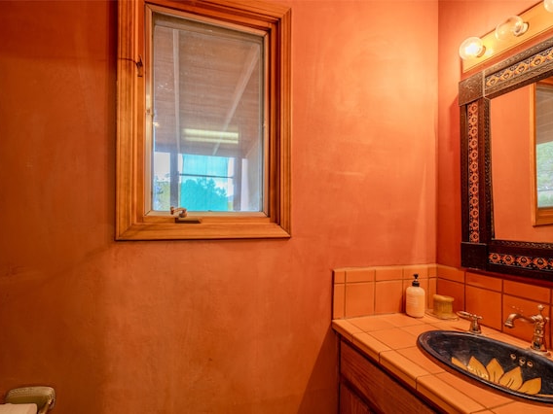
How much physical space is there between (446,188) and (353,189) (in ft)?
1.65

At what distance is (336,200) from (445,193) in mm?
599

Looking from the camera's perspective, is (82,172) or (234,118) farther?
(234,118)

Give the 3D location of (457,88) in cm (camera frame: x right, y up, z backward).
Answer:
(88, 58, -137)

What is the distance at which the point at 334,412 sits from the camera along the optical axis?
49.6 inches

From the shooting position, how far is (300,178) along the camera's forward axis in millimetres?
1218

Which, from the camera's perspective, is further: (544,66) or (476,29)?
(476,29)

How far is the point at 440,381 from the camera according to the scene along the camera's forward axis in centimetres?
80

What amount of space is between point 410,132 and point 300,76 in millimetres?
633

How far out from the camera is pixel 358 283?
1292mm

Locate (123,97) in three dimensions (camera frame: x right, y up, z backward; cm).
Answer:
(-56, 40, -98)

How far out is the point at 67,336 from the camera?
956 mm

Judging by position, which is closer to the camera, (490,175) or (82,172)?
(82,172)

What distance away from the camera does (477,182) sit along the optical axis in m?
1.26

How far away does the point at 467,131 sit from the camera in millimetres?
1296

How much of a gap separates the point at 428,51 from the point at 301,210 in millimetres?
1089

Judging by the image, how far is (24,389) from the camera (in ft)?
2.98

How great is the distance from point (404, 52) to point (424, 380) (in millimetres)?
1420

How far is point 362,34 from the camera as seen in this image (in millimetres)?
1316

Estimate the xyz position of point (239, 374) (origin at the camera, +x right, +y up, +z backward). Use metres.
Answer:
(-0.15, -0.70, -1.13)

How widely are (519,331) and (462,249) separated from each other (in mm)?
366
